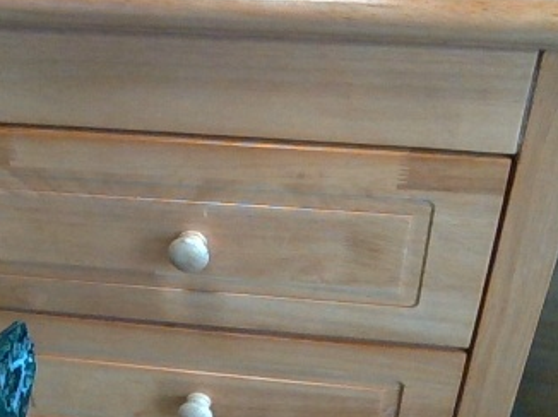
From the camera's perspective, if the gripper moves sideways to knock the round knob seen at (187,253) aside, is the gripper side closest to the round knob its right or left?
left

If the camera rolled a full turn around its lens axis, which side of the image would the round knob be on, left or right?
left

